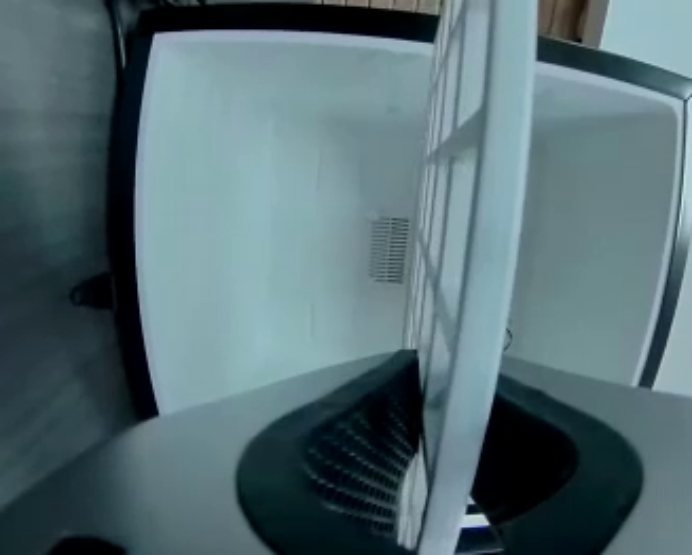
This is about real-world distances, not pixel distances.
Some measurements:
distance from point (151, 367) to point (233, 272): 14.6 centimetres.
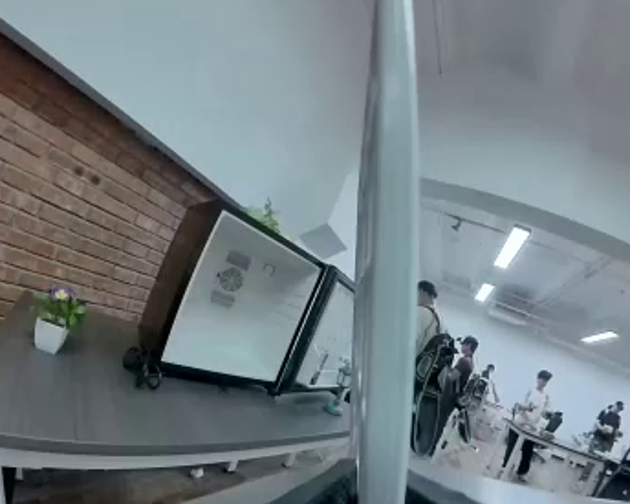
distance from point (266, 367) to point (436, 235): 393.9 centimetres.
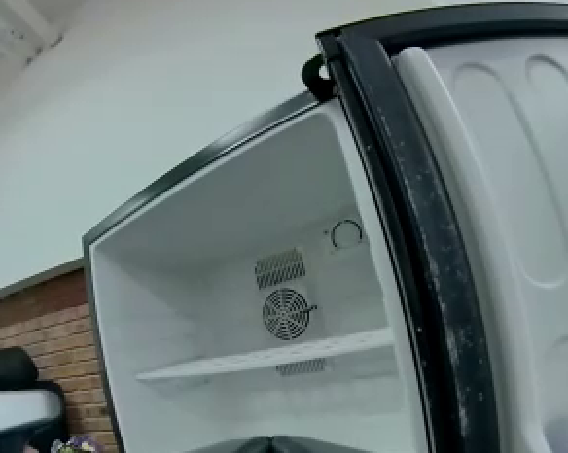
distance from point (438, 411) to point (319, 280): 30.1 centimetres.
